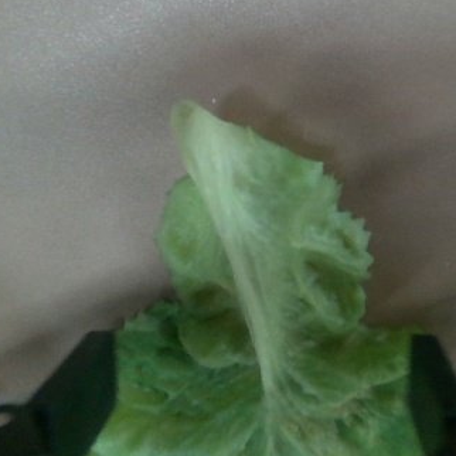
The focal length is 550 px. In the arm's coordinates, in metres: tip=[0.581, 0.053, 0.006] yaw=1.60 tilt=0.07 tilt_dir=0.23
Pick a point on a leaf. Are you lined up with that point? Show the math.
Leaf: at (258, 293)
Going straight down, the gripper lands at: (267, 351)
Gap right in the image ≈ -0.001 m
Gap up in the image ≈ 0.024 m
Image right, in the arm's axes = (cos(yaw), sin(yaw)) = (cos(1.60), sin(1.60)) = (-0.029, 1.000)
Image up, in the arm's axes = (-sin(yaw), cos(yaw)) = (-1.000, -0.029)
Move = gap right · image right + gap up · image up = -0.001 · (-0.029, 1.000) + 0.024 · (-1.000, -0.029) = (-0.024, -0.002) m
Target = tip + move = (0.581, 0.053) + (-0.024, -0.002) = (0.557, 0.051) m
Distance to move = √((-0.024)² + (-0.002)²) = 0.024 m
Lined up (within 0.02 m)? 0.024 ≥ 0.02, so no
